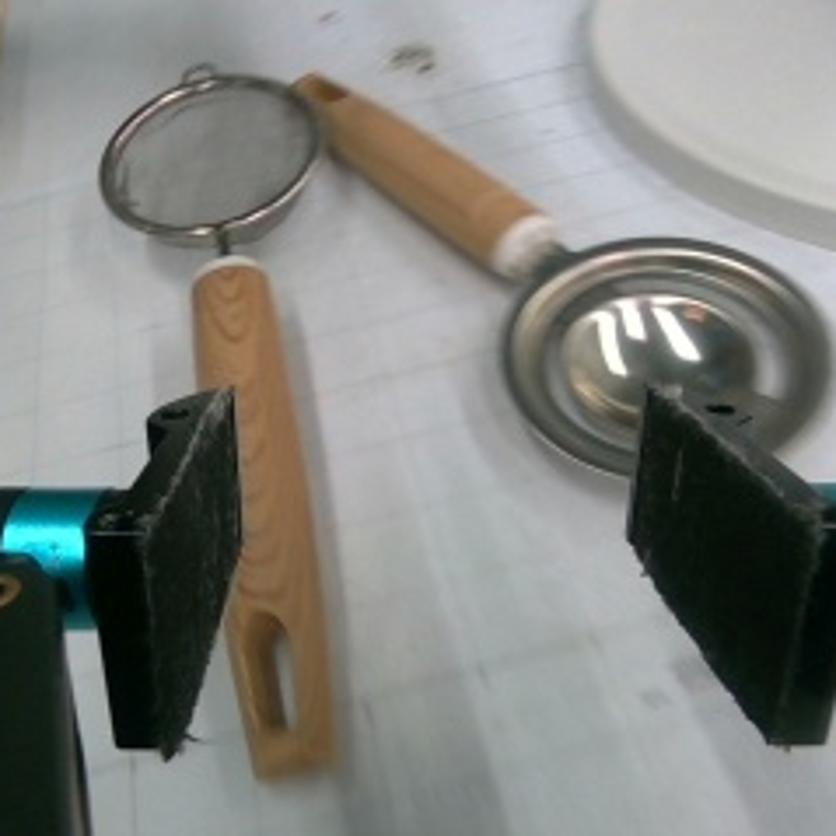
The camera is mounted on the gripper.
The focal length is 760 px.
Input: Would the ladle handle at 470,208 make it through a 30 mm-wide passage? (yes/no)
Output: Yes.
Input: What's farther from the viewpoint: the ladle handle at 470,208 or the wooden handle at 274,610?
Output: ladle handle
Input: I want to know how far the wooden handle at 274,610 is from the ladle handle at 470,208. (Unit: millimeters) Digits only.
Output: 119
